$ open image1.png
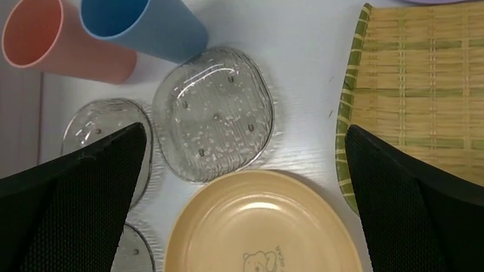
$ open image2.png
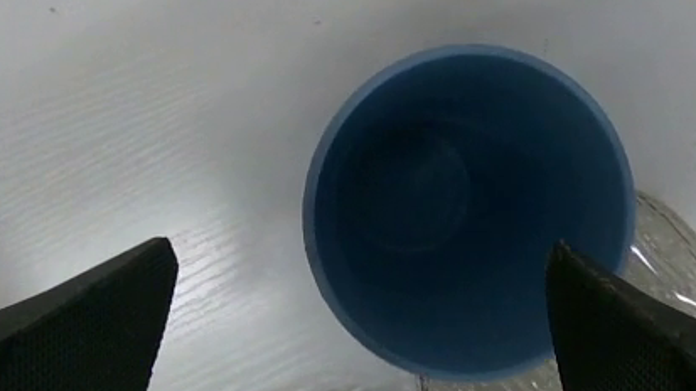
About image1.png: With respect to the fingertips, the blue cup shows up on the left side of the frame.
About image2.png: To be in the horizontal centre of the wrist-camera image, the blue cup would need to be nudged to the left.
